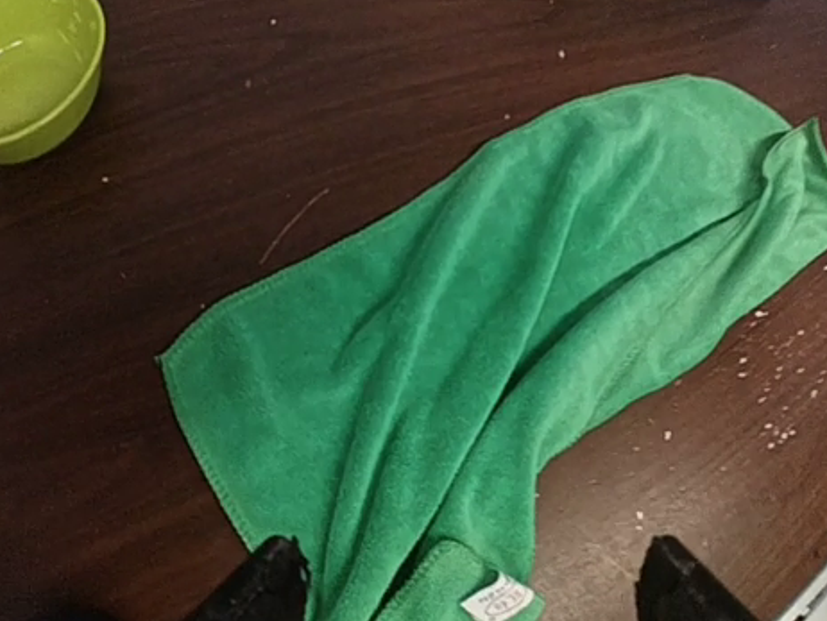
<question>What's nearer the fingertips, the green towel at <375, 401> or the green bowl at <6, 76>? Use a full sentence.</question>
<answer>Looking at the green towel and the green bowl, the one closer to the robot's fingers is the green towel.</answer>
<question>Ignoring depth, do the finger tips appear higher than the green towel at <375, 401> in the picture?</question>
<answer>No.</answer>
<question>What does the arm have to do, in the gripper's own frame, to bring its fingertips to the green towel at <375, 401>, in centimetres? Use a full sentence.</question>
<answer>Shift 4.5 cm to the left, 8.8 cm down and 16.1 cm forward.</answer>
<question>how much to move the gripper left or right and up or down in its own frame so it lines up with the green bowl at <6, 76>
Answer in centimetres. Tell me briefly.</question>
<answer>Move 26.4 cm to the left and 7.3 cm up.</answer>
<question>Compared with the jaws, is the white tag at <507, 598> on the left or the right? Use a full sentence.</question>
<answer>Horizontally, the white tag at <507, 598> is offset from the gripper to the right.</answer>
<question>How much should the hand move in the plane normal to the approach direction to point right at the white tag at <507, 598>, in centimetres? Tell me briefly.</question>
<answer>Shift 1.7 cm to the right and 15.2 cm down.</answer>
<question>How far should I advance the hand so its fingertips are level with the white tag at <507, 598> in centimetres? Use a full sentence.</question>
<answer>To be level with the white tag at <507, 598>, the gripper must still advance 9.5 cm.</answer>
